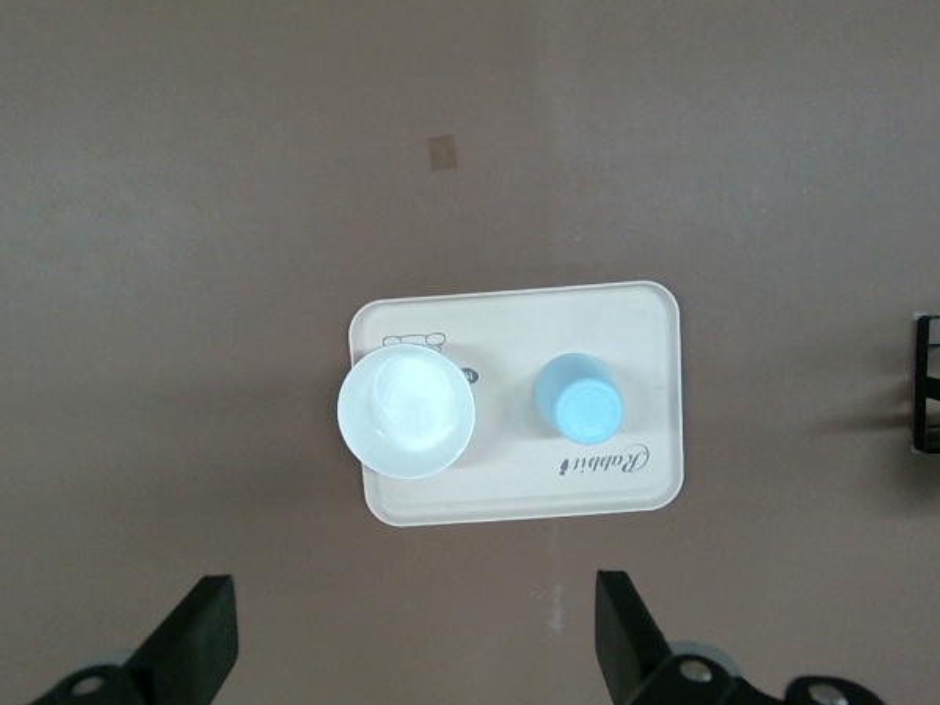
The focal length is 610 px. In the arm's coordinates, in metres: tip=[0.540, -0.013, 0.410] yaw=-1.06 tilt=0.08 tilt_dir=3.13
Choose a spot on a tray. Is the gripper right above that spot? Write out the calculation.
Tray: at (520, 471)
Going straight down, the gripper lands at: (462, 352)
Offset right in the picture ~ 0.053 m
Offset up in the picture ~ -0.118 m
Picture right, in the arm's axes = (cos(yaw), sin(yaw)) = (cos(-1.06), sin(-1.06)) = (0.489, -0.872)
Picture up, in the arm's axes = (-sin(yaw), cos(yaw)) = (0.872, 0.489)
Move = offset right * picture right + offset up * picture up = 0.053 * (0.489, -0.872) + (-0.118) * (0.872, 0.489) = (-0.077, -0.104) m
Target = tip + move = (0.540, -0.013) + (-0.077, -0.104) = (0.463, -0.117) m
Length of the move = sqrt((-0.077)**2 + (-0.104)**2) = 0.129 m
Lined up (within 0.02 m)? 0.129 >= 0.02, so no
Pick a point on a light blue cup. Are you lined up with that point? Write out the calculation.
Light blue cup: at (579, 401)
Going straight down, the gripper lands at: (462, 352)
Offset right in the picture ~ 0.096 m
Offset up in the picture ~ -0.029 m
Picture right, in the arm's axes = (cos(yaw), sin(yaw)) = (cos(-1.06), sin(-1.06)) = (0.489, -0.872)
Picture up, in the arm's axes = (-sin(yaw), cos(yaw)) = (0.872, 0.489)
Move = offset right * picture right + offset up * picture up = 0.096 * (0.489, -0.872) + (-0.029) * (0.872, 0.489) = (0.022, -0.098) m
Target = tip + move = (0.540, -0.013) + (0.022, -0.098) = (0.562, -0.111) m
Length of the move = sqrt(0.022**2 + (-0.098)**2) = 0.100 m
Lined up (within 0.02 m)? 0.100 >= 0.02, so no
